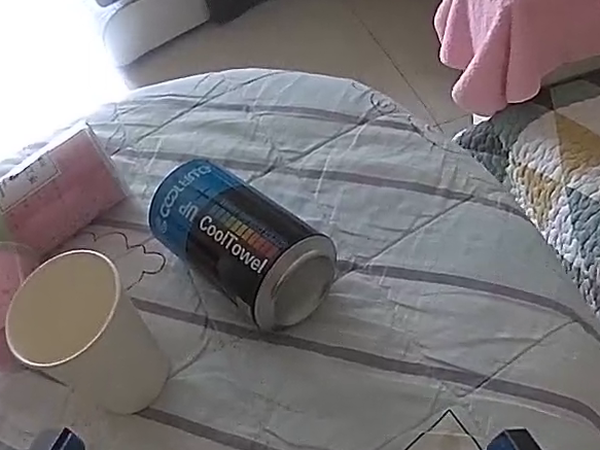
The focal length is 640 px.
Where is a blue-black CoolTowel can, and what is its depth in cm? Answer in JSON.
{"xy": [250, 245], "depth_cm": 35.4}
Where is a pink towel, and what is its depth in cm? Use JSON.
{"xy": [525, 8], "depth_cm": 77.4}
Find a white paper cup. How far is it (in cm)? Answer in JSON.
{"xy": [73, 324], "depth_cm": 34.4}
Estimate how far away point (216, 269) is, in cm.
36.9
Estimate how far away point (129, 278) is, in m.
0.439
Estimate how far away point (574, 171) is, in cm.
81.2
